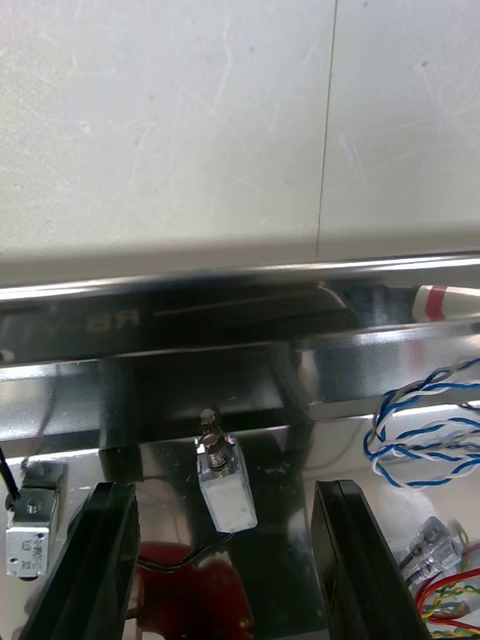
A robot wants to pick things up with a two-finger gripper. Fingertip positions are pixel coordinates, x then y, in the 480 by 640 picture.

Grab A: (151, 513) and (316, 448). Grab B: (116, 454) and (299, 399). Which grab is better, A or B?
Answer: A

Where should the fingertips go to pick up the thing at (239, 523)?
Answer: [[161, 487], [283, 457]]

